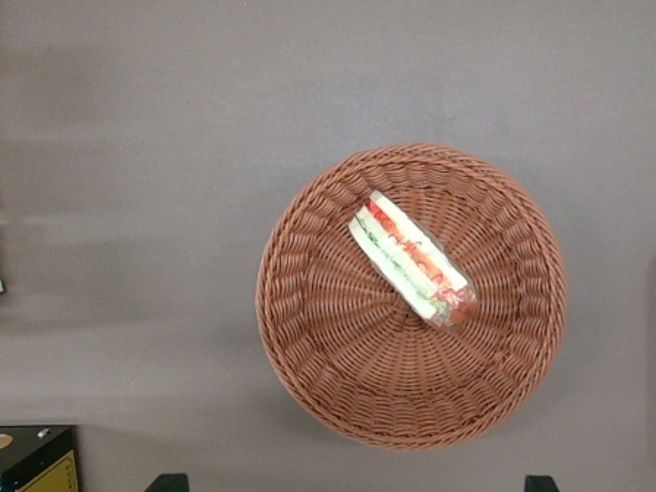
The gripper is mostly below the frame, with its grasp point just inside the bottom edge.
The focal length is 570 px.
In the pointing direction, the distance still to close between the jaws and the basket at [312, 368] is sixteen inches.
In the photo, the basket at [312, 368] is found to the left of the gripper.
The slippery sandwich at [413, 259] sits thirteen inches from the gripper's fingertips.
